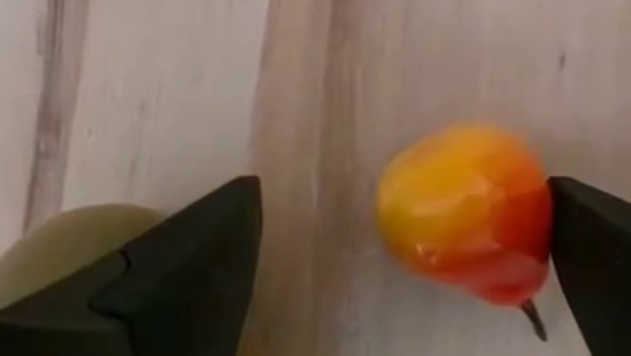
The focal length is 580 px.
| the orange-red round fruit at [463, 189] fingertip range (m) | 0.016 |
